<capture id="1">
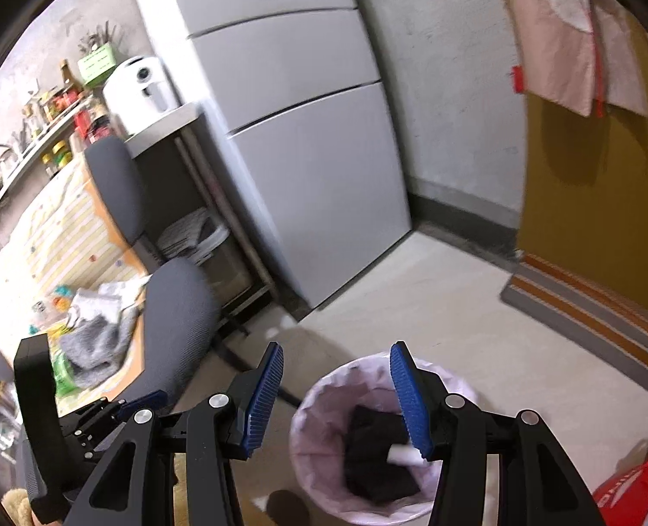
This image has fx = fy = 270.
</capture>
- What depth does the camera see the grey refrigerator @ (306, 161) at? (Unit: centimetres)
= 65.6
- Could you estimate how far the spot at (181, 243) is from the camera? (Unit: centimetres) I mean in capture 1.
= 75.2
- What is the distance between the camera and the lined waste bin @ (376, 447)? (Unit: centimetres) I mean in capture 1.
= 39.8
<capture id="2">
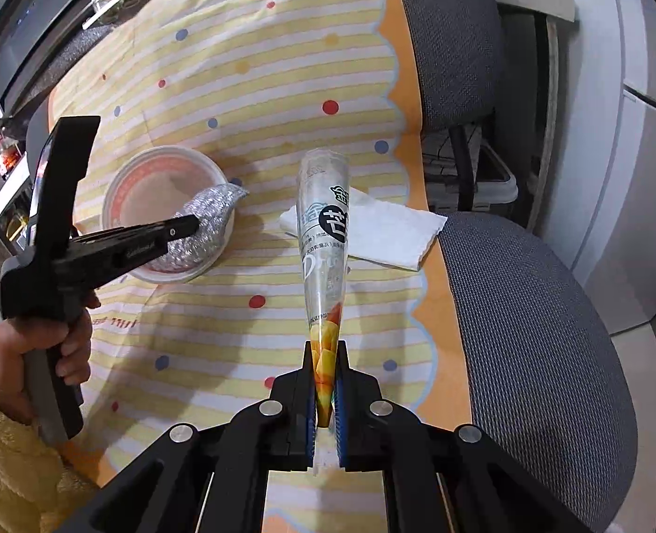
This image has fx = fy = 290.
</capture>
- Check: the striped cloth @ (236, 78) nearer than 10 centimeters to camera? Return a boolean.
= False
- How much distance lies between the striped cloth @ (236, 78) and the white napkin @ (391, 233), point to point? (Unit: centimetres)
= 22.0
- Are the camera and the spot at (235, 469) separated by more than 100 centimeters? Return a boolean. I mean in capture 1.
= False
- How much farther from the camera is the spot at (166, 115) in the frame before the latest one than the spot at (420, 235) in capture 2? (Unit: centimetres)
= 25.9
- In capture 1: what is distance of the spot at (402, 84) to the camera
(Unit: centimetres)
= 71.6
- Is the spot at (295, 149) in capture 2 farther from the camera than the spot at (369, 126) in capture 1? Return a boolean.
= False
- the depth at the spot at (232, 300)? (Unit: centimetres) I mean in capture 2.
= 24.7
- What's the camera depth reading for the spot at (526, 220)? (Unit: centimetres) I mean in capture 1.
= 59.3
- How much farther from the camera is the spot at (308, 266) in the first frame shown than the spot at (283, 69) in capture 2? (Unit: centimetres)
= 56.4
